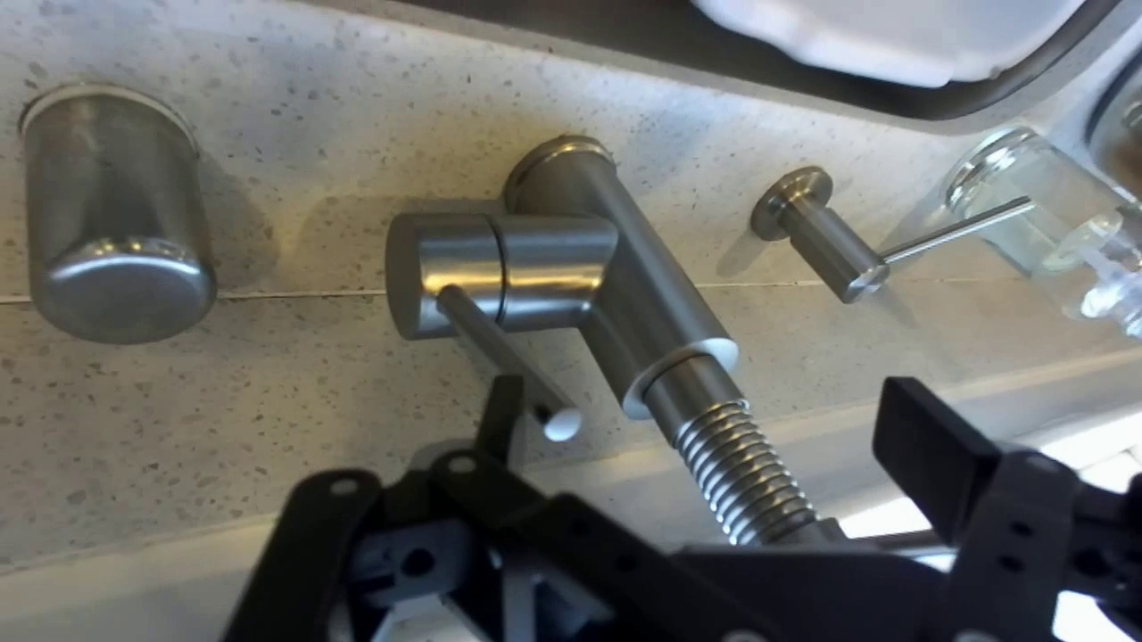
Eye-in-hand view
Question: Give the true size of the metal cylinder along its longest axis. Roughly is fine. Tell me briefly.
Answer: Probably 8 centimeters.

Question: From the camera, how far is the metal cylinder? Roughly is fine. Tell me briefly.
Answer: Roughly 17 centimeters from the viewpoint.

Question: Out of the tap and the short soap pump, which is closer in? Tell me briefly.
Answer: Should be the tap.

